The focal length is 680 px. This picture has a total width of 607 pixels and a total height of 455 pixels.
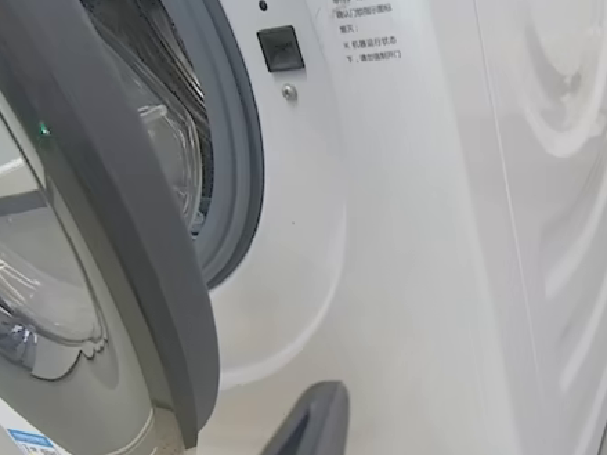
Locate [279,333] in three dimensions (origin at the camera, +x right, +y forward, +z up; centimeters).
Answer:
(-1.4, 45.3, -7.1)

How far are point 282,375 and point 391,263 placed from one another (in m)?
0.143

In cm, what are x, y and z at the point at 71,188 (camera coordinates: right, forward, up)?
(-7.7, 25.6, 1.2)

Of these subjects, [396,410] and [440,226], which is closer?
[440,226]

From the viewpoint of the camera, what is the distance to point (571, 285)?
46.3 cm

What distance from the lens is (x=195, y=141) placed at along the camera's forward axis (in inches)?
17.02

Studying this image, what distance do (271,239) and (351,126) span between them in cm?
11.9

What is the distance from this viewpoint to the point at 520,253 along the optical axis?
1.226ft

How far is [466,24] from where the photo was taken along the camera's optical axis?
1.023ft

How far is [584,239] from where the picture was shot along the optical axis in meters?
0.485

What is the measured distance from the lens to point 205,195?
43.9 centimetres

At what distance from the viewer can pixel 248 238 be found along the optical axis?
44.1 cm

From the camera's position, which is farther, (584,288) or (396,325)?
(584,288)

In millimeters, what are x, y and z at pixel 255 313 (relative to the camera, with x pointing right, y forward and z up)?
(-30, 467, -58)

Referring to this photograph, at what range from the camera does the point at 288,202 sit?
1.324 ft

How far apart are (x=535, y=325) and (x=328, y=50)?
20.6 cm

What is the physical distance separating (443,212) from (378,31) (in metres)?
0.088

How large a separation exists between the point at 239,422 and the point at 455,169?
295mm

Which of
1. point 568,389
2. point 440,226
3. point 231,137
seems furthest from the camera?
point 568,389

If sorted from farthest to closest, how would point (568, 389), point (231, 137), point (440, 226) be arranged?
point (568, 389) → point (231, 137) → point (440, 226)

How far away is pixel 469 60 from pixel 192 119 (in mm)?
178

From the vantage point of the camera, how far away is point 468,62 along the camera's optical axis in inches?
12.31
